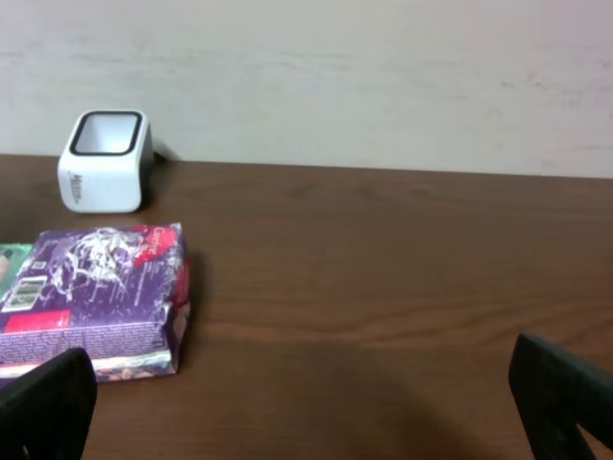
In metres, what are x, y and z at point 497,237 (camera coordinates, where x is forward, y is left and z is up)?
(0.470, -0.214, -0.008)

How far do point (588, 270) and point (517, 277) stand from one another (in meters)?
0.082

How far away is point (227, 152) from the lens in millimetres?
605

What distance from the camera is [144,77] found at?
54.8 centimetres

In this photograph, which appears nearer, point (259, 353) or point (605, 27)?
point (259, 353)

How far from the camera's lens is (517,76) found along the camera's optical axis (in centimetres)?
55.6

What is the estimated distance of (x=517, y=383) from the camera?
9.4 cm

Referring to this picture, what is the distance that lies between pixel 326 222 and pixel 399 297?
0.452 ft

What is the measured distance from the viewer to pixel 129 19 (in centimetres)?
51.3

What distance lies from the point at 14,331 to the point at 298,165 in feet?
1.435

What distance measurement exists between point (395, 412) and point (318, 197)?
30.5 cm

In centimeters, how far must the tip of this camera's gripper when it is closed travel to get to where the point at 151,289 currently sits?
20.7

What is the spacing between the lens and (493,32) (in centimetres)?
52.8

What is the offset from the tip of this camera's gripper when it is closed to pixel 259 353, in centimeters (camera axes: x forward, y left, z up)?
(21.3, 3.1, -5.7)

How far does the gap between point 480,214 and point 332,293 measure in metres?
0.249

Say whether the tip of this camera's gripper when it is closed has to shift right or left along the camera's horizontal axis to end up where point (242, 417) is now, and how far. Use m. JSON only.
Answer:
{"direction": "left", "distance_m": 0.038}

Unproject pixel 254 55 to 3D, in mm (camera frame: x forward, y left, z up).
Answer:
(538, 68, 228)

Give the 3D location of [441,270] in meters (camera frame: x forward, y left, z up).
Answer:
(0.409, -0.131, -0.039)

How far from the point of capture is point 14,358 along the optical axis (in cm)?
24.5

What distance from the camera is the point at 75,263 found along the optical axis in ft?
0.956

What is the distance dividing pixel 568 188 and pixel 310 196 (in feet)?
1.223

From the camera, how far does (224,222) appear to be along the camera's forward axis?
46.4cm

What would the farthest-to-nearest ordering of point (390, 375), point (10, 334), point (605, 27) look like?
1. point (605, 27)
2. point (390, 375)
3. point (10, 334)

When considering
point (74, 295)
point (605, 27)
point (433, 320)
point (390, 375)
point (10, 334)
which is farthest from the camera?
point (605, 27)

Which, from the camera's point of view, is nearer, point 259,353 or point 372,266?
point 259,353

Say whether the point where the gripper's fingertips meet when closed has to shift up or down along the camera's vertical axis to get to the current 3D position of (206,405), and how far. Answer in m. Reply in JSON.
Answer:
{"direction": "down", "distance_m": 0.080}

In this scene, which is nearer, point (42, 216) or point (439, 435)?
point (439, 435)
